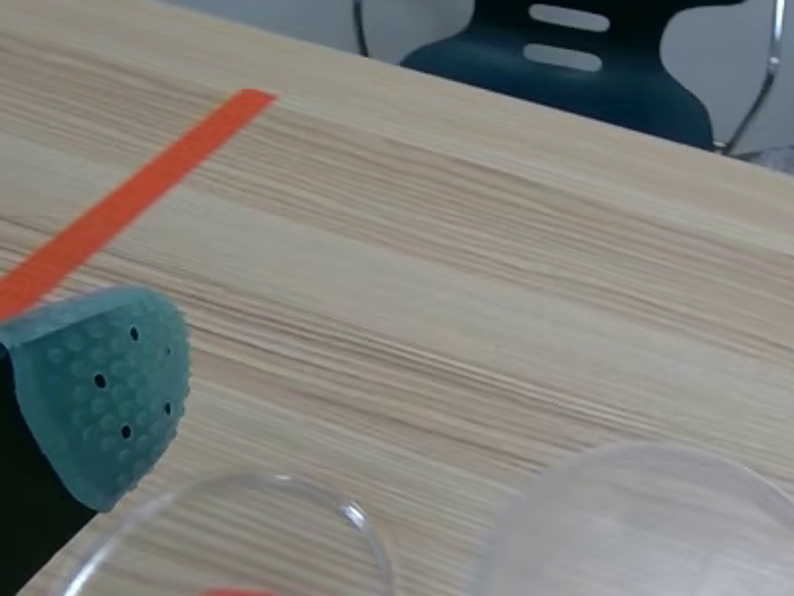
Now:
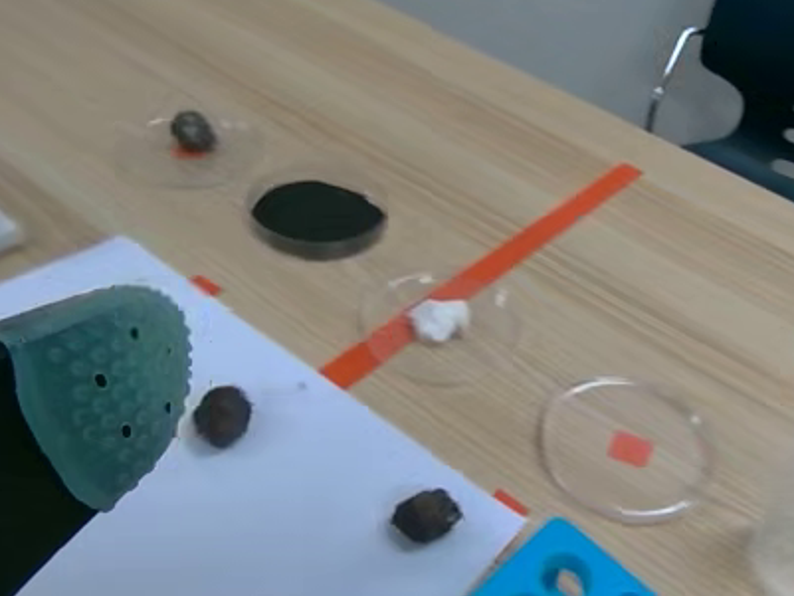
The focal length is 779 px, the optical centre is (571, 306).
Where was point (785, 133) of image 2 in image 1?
[530, 11]
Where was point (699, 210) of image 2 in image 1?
[363, 139]
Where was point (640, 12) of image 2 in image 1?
out of view
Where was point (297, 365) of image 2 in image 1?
out of view
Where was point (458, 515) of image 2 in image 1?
out of view
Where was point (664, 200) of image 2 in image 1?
[306, 135]
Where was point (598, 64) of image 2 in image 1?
out of view
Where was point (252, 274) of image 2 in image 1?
out of view
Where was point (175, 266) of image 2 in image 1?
out of view
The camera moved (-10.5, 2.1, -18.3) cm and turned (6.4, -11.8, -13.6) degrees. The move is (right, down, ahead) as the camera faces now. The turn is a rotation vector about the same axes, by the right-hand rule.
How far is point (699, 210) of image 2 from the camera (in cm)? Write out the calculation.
In image 1: (363, 139)
Lens distortion: small
With the camera's turn undone = (363, 139) rotated by (-6.4, 11.8, 13.6) degrees = (562, 208)
Parallax in x = 562 − 699 = -137 px
Pixels from centre = 562 − 571 = -9 px
Depth = (focal length × move right − pixels from centre × move ahead) / parallax = (779 × (-10.5) − (-9) × (-18.3)) / (-137) = (-8179.5 − 164.7) / (-137) = -8344.2 / (-137) = 60.9 cm
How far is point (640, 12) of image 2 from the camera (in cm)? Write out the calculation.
In image 1: out of view, so can't triangulate
Estimated depth ≈ 127.4 cm
